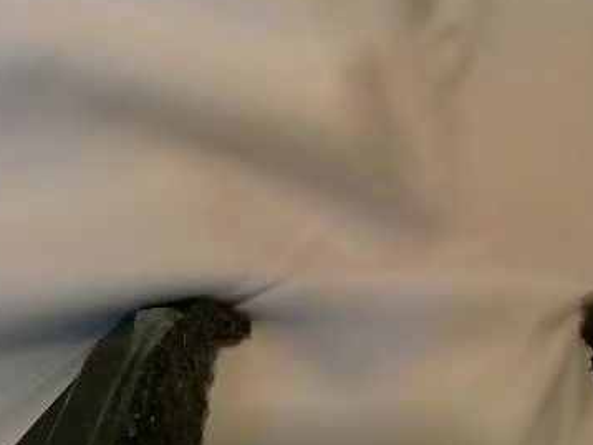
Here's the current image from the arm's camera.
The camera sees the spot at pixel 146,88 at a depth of 111 mm.
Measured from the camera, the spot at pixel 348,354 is 112 mm away.
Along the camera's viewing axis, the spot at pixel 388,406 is 111 mm out.
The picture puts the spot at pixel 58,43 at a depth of 110 mm.
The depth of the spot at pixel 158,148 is 108 mm.
